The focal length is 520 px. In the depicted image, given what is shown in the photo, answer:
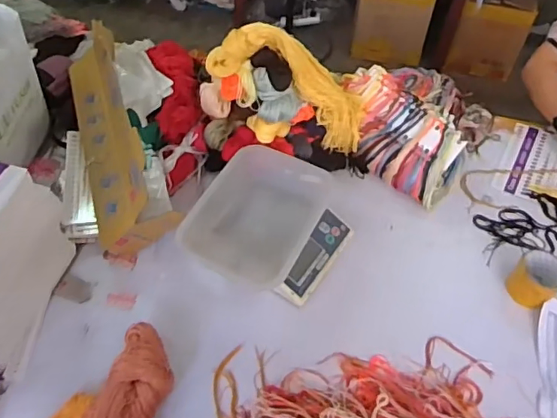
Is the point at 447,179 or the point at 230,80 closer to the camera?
the point at 230,80

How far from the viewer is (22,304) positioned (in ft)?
2.842

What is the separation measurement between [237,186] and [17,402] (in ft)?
1.664

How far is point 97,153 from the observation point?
3.397 feet

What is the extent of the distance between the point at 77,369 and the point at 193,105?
57.3 centimetres

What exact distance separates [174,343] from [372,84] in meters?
0.676

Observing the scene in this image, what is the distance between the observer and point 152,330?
88.3 centimetres

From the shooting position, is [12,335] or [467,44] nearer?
[12,335]

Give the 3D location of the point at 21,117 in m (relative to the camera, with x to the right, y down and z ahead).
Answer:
(-0.505, -0.180, 1.015)

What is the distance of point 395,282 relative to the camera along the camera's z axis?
101.0 cm

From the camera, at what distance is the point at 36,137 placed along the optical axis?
3.580 ft

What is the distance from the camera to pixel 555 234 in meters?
1.086

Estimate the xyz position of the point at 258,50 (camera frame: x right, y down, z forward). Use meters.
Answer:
(-0.037, -0.302, 0.974)

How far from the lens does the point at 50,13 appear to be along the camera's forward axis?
1365 millimetres

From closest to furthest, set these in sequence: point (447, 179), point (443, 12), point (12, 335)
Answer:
point (12, 335), point (447, 179), point (443, 12)

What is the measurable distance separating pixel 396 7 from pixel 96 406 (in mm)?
2071

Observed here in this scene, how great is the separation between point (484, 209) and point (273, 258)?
0.498 metres

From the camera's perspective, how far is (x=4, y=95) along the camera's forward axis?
94.8cm

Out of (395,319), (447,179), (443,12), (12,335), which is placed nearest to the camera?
(12,335)

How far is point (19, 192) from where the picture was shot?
0.798m

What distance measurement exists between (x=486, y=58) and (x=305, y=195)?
1780 mm

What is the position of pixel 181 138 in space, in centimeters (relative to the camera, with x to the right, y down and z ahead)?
(-20.8, -15.1, 110.4)

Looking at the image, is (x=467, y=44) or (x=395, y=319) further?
(x=467, y=44)
